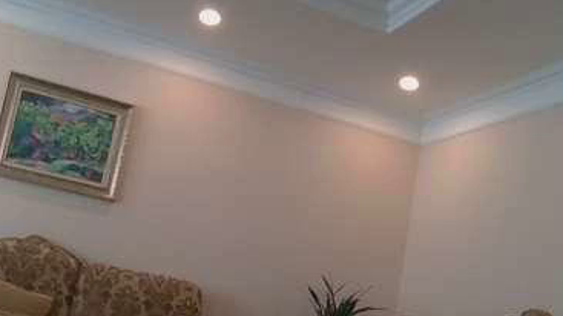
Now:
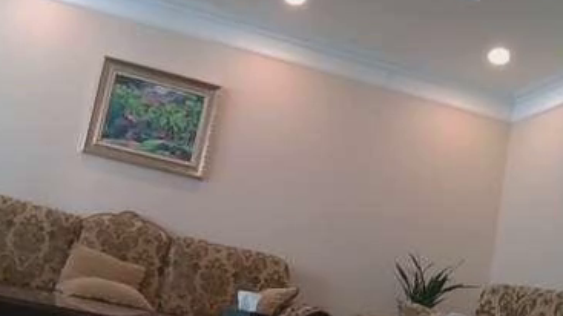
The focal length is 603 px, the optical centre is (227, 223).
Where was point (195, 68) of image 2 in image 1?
[107, 85]
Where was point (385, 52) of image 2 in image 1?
[300, 75]
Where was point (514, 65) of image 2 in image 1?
[424, 90]
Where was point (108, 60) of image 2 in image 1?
[13, 75]
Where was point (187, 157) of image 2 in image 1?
[98, 178]
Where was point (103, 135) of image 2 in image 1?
[8, 155]
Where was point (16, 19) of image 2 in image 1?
out of view
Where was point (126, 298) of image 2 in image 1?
out of view
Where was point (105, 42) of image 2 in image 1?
[10, 55]
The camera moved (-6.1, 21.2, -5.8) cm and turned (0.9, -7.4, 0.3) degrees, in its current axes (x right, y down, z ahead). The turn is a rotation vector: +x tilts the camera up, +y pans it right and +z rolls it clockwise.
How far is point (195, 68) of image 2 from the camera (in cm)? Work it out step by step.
Same point in image 1: (107, 85)
Lens distortion: small
With the camera's turn undone = (107, 85) rotated by (-0.9, 7.4, -0.3) degrees = (186, 98)
Parallax in y = 98 − 68 = 30 px
Pixels from centre = 98 − 223 = -125 px
Depth = (focal length × move down − pixels from centre × move ahead) ÷ parallax = (603 × 21.2 − (-125) × (-5.8)) ÷ 30 = (12783.6 − 725) ÷ 30 = 12058.6 ÷ 30 = 402.0 cm
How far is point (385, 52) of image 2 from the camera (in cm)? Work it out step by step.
Same point in image 1: (300, 75)
Lens distortion: small
With the camera's turn undone = (300, 75) rotated by (-0.9, 7.4, -0.3) degrees = (380, 81)
Parallax in y = 81 − 52 = 29 px
Pixels from centre = 81 − 223 = -142 px
Depth = (focal length × move down − pixels from centre × move ahead) ÷ parallax = (603 × 21.2 − (-142) × (-5.8)) ÷ 29 = (12783.6 − 823.6) ÷ 29 = 11960 ÷ 29 = 412.4 cm
